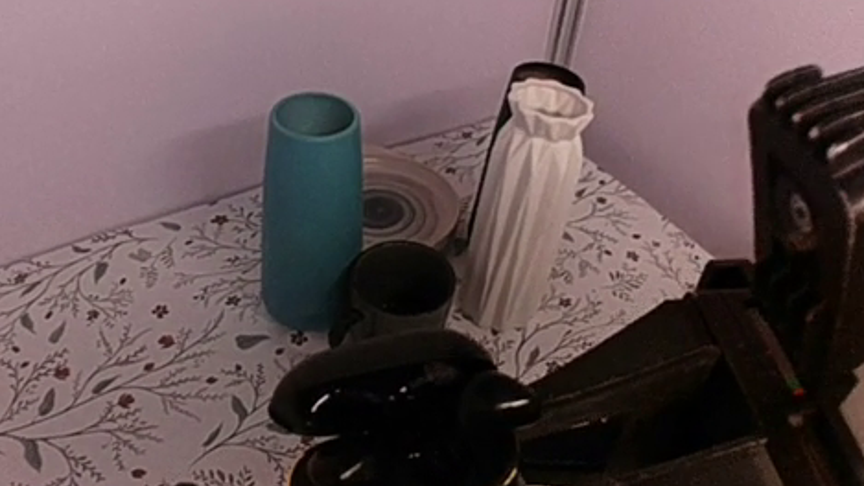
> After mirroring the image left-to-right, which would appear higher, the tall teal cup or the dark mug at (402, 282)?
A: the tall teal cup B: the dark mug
A: the tall teal cup
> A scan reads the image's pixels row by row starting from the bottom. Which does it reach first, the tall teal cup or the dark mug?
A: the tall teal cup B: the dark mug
B: the dark mug
